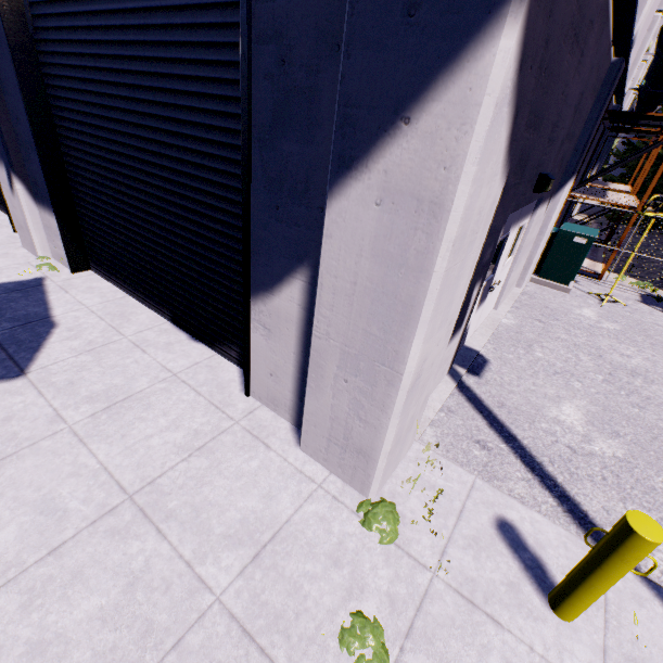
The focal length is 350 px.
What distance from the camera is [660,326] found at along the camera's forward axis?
8449mm

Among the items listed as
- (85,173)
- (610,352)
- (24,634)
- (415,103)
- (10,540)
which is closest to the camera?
(415,103)

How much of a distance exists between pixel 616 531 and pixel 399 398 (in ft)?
5.42

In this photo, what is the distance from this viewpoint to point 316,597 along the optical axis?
275 centimetres

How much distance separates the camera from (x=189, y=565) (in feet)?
9.26

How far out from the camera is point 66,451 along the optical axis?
3538 millimetres

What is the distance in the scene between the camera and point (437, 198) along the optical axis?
2.05 m

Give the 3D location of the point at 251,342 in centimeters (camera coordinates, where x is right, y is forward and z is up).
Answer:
(-95, 409, -12)

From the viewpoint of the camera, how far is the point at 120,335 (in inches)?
208

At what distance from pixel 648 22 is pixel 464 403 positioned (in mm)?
14181

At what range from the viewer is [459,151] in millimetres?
1889

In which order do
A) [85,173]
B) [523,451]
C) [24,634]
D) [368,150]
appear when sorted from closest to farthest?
1. [368,150]
2. [24,634]
3. [523,451]
4. [85,173]

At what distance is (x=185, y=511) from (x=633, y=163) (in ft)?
96.7

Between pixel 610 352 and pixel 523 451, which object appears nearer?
pixel 523 451

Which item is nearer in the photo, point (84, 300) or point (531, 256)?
point (84, 300)

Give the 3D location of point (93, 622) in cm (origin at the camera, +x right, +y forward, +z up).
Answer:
(-166, 246, -203)

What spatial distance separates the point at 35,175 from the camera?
20.4 ft

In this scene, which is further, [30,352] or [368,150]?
[30,352]

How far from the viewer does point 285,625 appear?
258cm

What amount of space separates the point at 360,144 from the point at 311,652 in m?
3.47

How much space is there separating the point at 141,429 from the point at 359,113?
3.78 m

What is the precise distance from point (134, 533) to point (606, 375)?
7425 millimetres

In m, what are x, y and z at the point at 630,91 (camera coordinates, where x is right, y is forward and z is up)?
(15.30, 17.58, 12.26)
